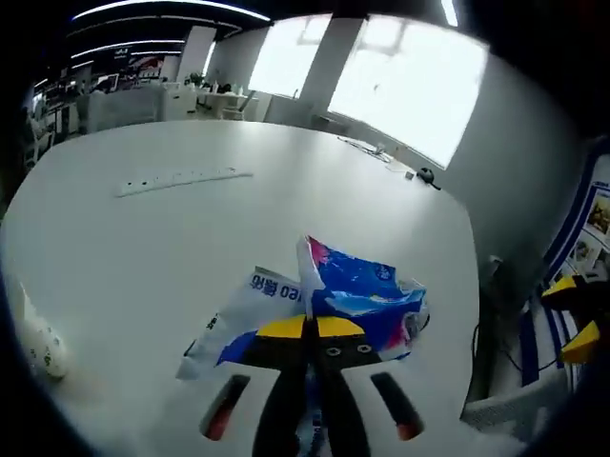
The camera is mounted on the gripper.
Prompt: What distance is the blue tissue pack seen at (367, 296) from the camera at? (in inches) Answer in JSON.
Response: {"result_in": 5.3}

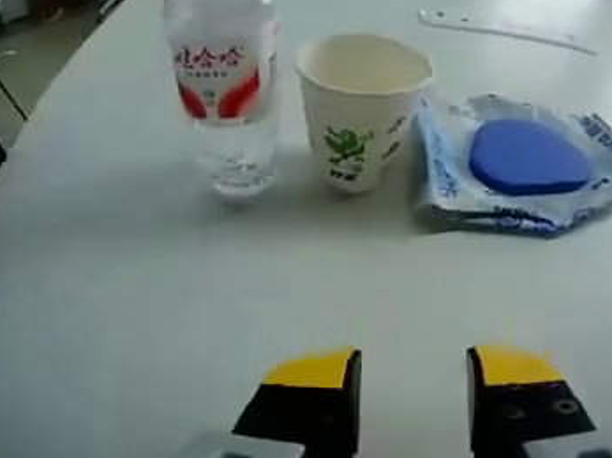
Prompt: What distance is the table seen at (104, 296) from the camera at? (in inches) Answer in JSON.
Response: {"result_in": 7.7}

